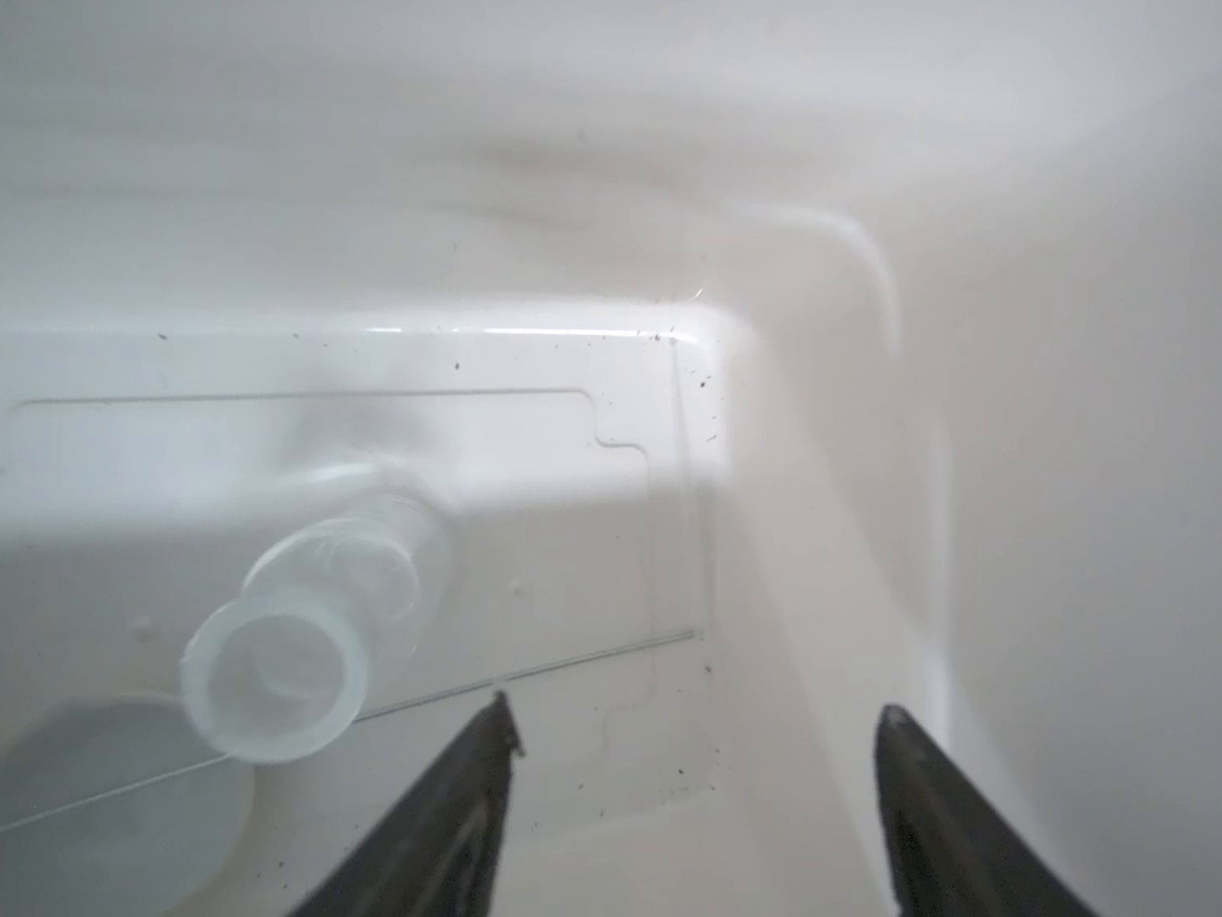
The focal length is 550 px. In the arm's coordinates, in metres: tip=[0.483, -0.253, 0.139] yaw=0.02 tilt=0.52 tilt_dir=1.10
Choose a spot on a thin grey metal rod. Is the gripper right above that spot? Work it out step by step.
Thin grey metal rod: pixel (676, 637)
Going straight down, the gripper lands at: (605, 566)
Error right in the image ≈ 0.027 m
Error up in the image ≈ -0.029 m
Image right, in the arm's axes = (cos(yaw), sin(yaw)) = (cos(0.02), sin(0.02)) = (1.000, 0.020)
Image up, in the arm's axes = (-sin(yaw), cos(yaw)) = (-0.020, 1.000)
Move = error right × image right + error up × image up = 0.027 × (1.000, 0.020) + (-0.029) × (-0.020, 1.000) = (0.028, -0.028) m
Goal = tip + move = (0.483, -0.253) + (0.028, -0.028) = (0.511, -0.281) m
Distance to move = √(0.028² + (-0.028)²) = 0.040 m
Lined up (within 0.02 m)? 0.040 ≥ 0.02, so no
